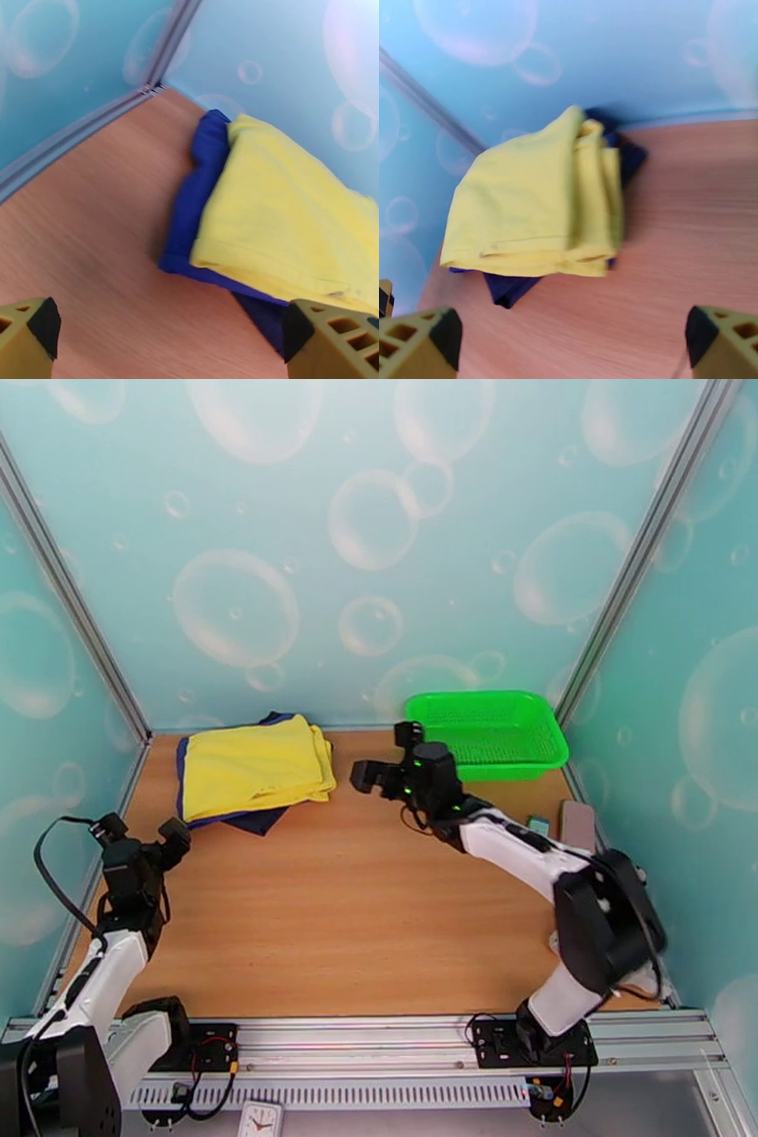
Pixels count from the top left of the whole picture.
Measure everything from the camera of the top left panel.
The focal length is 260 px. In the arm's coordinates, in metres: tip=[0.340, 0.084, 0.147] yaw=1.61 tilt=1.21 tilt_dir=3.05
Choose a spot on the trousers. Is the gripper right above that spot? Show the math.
Trousers: at (293, 225)
Where the gripper would land: (117, 349)
Gap right in the picture ~ 0.164 m
Gap up in the picture ~ 0.122 m
Picture right, in the arm's axes = (cos(yaw), sin(yaw)) = (cos(1.61), sin(1.61)) = (-0.039, 0.999)
Picture up, in the arm's axes = (-sin(yaw), cos(yaw)) = (-0.999, -0.039)
Move = gap right * picture right + gap up * picture up = 0.164 * (-0.039, 0.999) + 0.122 * (-0.999, -0.039) = (-0.128, 0.159) m
Target = tip + move = (0.340, 0.084) + (-0.128, 0.159) = (0.212, 0.243) m
Length of the move = sqrt((-0.128)**2 + 0.159**2) = 0.204 m
Lined up (within 0.02 m)? 0.204 >= 0.02, so no
